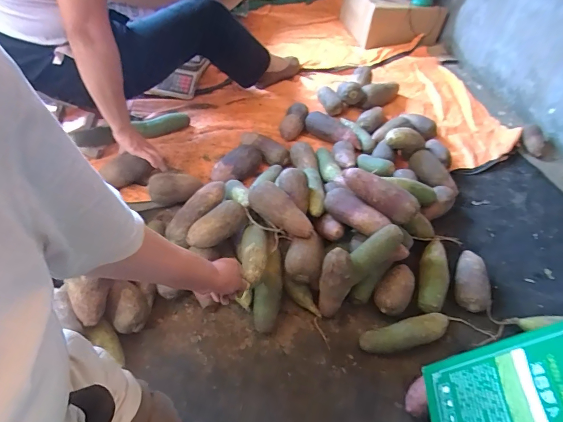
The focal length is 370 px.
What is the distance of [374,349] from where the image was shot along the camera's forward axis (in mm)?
726

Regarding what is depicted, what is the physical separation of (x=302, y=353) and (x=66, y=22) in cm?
77.9

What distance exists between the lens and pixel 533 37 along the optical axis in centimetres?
123.7

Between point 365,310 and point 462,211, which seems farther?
point 462,211

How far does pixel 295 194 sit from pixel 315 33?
1.095 metres

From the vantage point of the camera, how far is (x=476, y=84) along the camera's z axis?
1.421m

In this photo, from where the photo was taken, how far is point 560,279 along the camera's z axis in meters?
0.865

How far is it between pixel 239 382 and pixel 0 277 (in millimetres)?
587

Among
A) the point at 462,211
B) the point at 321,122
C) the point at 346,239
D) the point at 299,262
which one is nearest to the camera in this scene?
the point at 299,262

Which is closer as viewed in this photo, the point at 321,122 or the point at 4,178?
the point at 4,178

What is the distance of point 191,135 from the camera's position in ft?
3.720

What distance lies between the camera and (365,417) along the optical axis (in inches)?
26.06

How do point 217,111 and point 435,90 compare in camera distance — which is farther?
point 435,90

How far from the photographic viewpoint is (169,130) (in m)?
1.137

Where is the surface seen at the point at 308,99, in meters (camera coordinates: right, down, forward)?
(0.099, -0.404, 1.333)

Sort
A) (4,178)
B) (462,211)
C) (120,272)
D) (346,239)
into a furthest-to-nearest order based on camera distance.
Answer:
1. (462,211)
2. (346,239)
3. (120,272)
4. (4,178)

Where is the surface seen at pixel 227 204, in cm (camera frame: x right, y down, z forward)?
(-11.7, -1.5, 79.3)

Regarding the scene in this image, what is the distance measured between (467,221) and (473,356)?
0.571m

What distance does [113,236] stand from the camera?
1.047 ft

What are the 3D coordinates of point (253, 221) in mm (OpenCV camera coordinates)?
(-61, 23, 802)

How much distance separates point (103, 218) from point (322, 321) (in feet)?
1.896

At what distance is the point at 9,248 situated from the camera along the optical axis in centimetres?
20.1

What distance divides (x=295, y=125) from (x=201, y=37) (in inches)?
14.33
